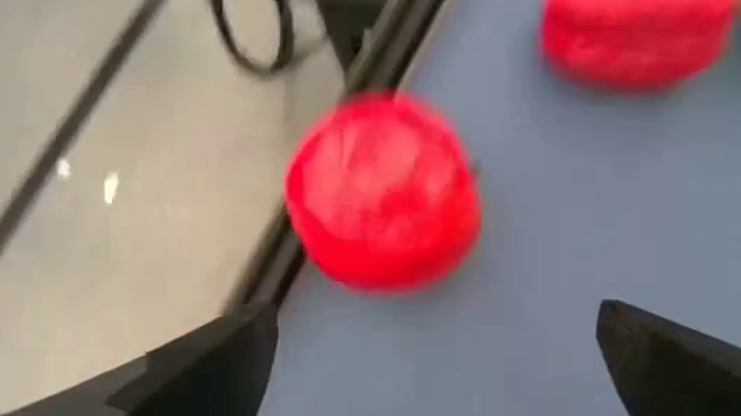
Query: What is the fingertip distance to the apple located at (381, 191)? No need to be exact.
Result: Approx. 0.07 m.
